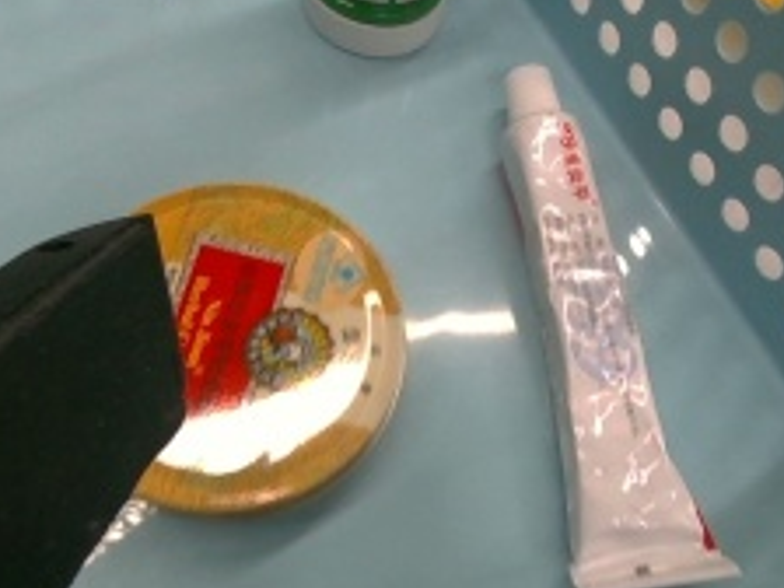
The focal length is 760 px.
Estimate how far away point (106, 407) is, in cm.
7.2
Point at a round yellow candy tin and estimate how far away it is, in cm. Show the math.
Location: (292, 337)
Edges: (269, 507), (277, 192)
Apparent span = √((277 − 269)² + (507 − 192)²) = 315 px
Actual span ≈ 6.7 cm
Depth = focal length × actual span / apparent span = 760 × 6.7 / 315 = 16.2 cm
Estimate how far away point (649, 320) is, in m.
0.20
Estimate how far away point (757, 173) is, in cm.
18.1
